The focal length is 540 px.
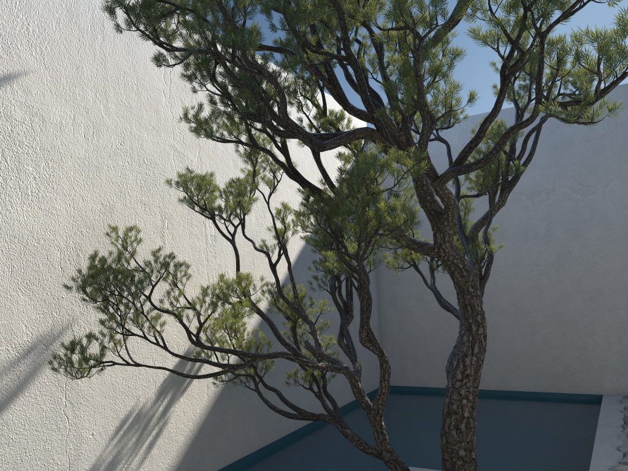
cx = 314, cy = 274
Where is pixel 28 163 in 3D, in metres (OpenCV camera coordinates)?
(-1.35, -0.53, 2.56)

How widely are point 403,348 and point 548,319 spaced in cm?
149

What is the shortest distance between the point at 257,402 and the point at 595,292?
3215 mm

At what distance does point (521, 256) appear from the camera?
5239mm

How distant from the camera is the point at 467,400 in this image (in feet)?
8.28

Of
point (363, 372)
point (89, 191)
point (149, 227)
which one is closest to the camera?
point (89, 191)

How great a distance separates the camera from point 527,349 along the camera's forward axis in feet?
17.2

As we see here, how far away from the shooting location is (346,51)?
2155mm

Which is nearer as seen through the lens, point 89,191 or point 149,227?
point 89,191

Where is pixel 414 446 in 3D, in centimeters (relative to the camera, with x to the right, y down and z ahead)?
(73, 125, 395)

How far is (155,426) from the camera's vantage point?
3131mm

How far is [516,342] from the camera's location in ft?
17.3

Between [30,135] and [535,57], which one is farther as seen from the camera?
[30,135]

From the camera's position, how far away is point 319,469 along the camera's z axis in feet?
11.8

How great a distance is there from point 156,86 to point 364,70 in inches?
52.3

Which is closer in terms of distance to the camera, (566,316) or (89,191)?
(89,191)

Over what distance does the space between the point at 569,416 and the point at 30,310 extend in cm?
405

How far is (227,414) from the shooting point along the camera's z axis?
12.1 ft

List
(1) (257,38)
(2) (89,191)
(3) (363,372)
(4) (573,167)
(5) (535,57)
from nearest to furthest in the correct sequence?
(5) (535,57)
(1) (257,38)
(2) (89,191)
(4) (573,167)
(3) (363,372)

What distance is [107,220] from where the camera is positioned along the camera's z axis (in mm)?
2926

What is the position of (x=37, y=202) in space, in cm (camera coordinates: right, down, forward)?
(-132, -34, 259)

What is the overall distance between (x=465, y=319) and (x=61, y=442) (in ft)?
6.70

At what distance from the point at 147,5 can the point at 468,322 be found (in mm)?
1908
